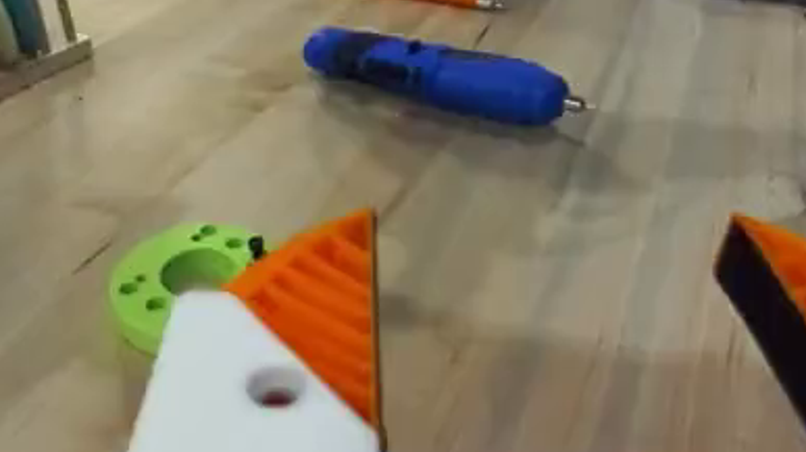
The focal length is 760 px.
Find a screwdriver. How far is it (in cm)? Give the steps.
Pixel: (500, 88)
Opposite edges: (304, 49), (590, 106)
Apparent span = sqrt((590 - 304)^2 + (106 - 49)^2) = 292 px
Physical span: about 22.5 cm
Depth = focal length * physical span / apparent span = 760 * 22.5 / 292 = 58.6 cm
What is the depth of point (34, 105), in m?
0.573
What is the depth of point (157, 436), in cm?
12.1
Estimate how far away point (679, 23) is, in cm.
71.8
